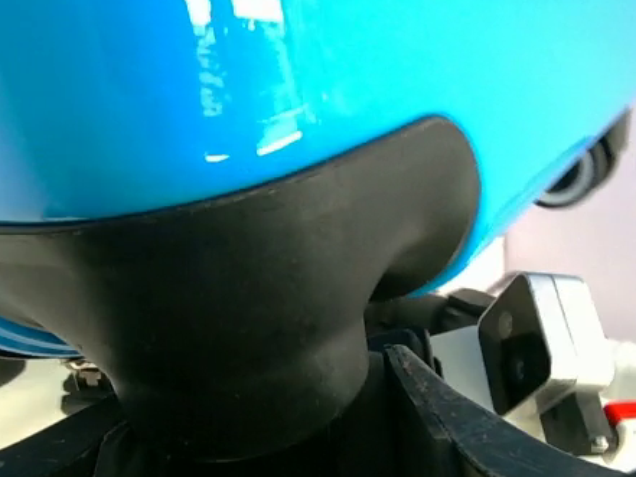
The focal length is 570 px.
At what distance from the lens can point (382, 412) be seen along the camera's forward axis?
11.6 cm

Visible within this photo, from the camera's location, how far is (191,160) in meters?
0.070

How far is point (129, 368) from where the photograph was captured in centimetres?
8.7

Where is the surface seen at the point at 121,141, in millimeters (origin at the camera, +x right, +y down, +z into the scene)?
(-24, -12, 67)

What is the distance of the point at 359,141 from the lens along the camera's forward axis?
8.2 centimetres

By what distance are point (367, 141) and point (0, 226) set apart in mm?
53

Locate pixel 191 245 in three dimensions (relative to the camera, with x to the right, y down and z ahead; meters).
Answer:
(-0.018, 0.001, 0.075)

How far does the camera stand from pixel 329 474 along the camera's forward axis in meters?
0.112

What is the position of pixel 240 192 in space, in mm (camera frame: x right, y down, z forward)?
(-11, -6, 73)

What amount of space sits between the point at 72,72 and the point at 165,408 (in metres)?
0.056

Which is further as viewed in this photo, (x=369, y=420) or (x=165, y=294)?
(x=369, y=420)

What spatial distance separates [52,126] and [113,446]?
0.181 ft

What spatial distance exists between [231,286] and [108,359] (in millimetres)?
26

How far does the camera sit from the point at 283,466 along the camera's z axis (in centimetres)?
10.9

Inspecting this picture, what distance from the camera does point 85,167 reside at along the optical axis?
68 mm

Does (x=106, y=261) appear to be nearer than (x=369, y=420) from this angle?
Yes

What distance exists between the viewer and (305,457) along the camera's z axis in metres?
0.110

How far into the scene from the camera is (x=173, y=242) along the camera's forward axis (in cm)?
7.4

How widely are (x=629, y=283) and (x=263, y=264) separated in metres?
0.729
